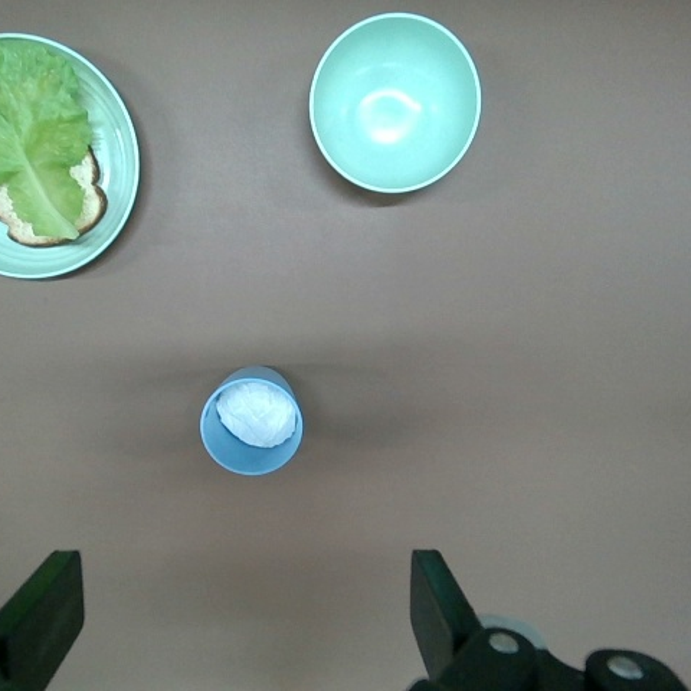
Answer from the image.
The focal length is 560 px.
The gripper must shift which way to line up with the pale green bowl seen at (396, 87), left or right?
right
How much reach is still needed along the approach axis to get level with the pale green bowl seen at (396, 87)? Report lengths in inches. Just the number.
13.0
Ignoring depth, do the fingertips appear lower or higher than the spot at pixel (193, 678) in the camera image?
higher
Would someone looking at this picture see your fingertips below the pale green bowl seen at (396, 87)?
yes
